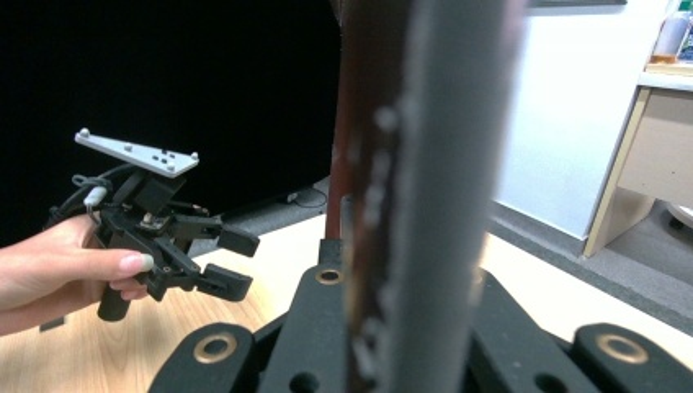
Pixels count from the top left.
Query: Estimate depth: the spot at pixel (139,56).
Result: ~1.068 meters
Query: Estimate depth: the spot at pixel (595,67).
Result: ~1.215 meters
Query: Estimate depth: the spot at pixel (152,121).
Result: ~1.171 meters
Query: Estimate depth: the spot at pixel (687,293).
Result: ~1.253 meters
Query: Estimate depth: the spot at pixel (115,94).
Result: ~1.068 meters
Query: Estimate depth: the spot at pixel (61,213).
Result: ~0.301 meters
